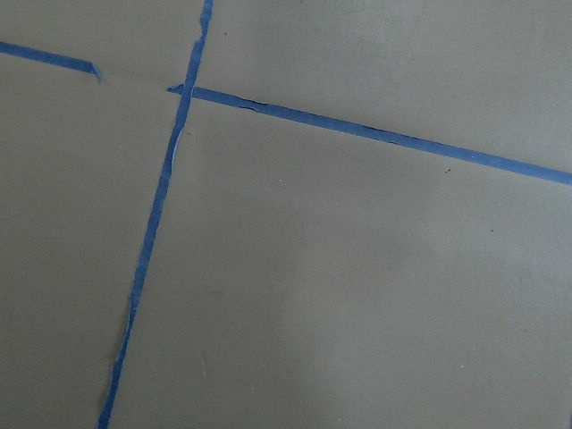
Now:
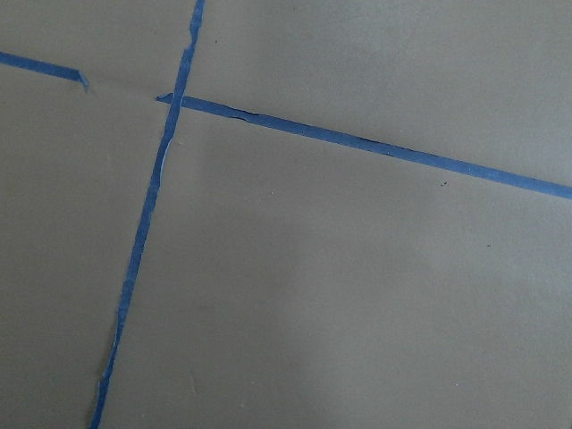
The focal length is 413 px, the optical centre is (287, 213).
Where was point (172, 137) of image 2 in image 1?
[183, 126]
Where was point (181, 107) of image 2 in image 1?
[192, 98]
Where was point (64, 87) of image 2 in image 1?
[78, 78]
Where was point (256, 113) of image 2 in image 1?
[265, 103]
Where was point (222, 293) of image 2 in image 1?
[233, 278]
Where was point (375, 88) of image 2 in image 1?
[380, 78]
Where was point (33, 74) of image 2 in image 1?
[47, 66]
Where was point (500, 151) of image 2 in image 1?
[502, 139]
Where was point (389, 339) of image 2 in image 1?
[395, 322]
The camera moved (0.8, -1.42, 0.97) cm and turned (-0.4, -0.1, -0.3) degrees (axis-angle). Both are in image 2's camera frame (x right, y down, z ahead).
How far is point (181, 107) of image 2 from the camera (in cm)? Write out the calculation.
Same point in image 1: (192, 98)
Lens distortion: small
Without the rotation = (192, 98) rotated by (0.4, 0.1, 0.3) degrees = (193, 94)
Parallax in y = 94 - 107 = -13 px
Pixels from centre = 94 - 213 = -119 px
Depth = (focal length * move down - pixels from centre * move ahead) / parallax = (413 * (-1.42) - (-119) * 0.97) / (-13) = (-586.46 - (-115.43)) / (-13) = -471.03 / (-13) = 36.2 cm
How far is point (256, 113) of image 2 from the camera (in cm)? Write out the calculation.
Same point in image 1: (265, 103)
Lens distortion: small
Without the rotation = (265, 103) rotated by (0.4, 0.1, 0.3) degrees = (266, 100)
Parallax in y = 100 - 113 = -13 px
Pixels from centre = 100 - 213 = -113 px
Depth = (focal length * move down - pixels from centre * move ahead) / parallax = (413 * (-1.42) - (-113) * 0.97) / (-13) = (-586.46 - (-109.61)) / (-13) = -476.85 / (-13) = 36.7 cm
